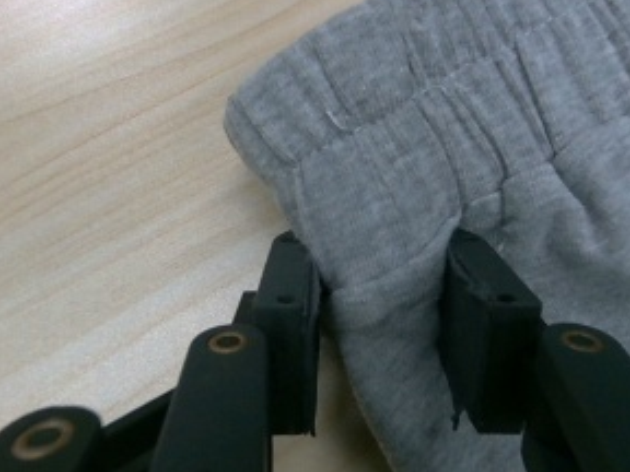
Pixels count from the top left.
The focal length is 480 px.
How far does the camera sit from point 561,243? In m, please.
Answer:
0.099
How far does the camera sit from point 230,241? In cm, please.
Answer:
12.2
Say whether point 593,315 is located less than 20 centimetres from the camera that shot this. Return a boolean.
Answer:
true
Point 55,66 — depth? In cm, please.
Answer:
13.5
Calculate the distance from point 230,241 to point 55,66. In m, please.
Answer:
0.073
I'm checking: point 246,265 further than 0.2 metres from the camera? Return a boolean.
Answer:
false
